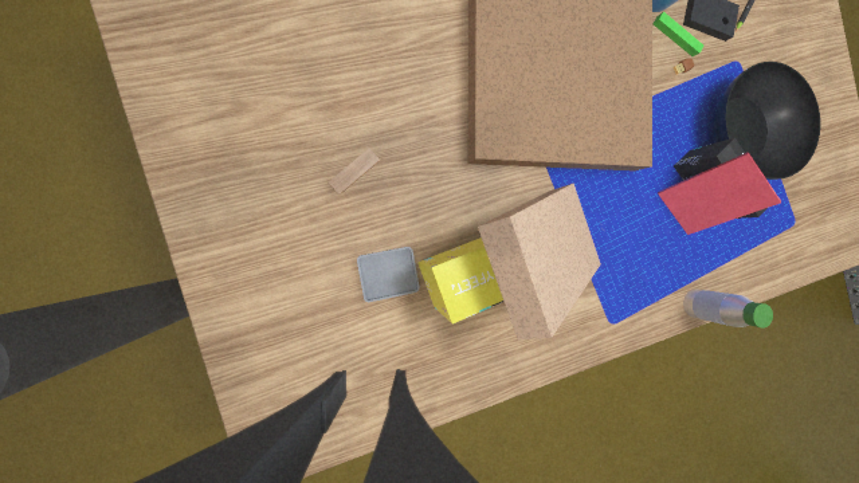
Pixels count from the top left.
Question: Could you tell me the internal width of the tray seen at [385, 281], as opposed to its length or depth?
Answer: 5.3 cm

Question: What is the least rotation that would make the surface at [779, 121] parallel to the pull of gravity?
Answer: 47 degrees

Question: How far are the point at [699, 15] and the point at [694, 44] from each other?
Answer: 4.4 cm

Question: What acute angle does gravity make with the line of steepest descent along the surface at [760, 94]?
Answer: 48 degrees

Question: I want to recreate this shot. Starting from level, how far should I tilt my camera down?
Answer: 79 degrees

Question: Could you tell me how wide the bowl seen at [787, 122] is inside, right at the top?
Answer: 16.0 cm

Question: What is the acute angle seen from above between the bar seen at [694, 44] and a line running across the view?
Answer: 31 degrees

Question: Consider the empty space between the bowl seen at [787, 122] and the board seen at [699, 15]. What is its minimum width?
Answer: 6.2 cm

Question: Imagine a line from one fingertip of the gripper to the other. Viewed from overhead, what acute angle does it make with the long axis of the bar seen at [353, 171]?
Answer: 40 degrees

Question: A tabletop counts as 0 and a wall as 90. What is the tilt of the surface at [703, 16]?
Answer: 1 degree

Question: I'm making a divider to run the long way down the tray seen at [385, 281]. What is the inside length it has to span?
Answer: 6.4 cm

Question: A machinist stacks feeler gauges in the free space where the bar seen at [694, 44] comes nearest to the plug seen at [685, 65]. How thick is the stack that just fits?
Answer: 1.0 cm

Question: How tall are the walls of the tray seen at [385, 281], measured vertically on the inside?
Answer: 0.8 cm

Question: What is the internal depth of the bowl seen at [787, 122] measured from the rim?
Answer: 4.5 cm

